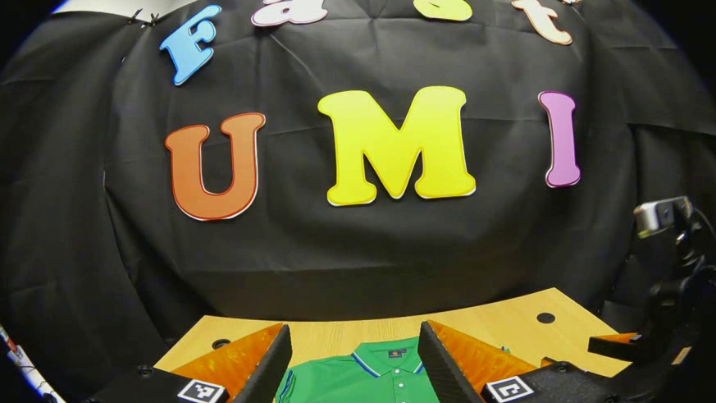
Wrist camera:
Which object has the greater depth, the point at (477, 323) or the point at (253, 309)? Use a full sentence.
From the camera's viewpoint, the farther of the point at (477, 323) and the point at (253, 309) is the point at (253, 309).

Checking: how far is the point at (253, 286) from the point at (253, 309)? Use a full sentence.
The point at (253, 286) and the point at (253, 309) are 8.6 cm apart.

Is the point at (541, 302) in excess of 30 cm from the lens?
yes

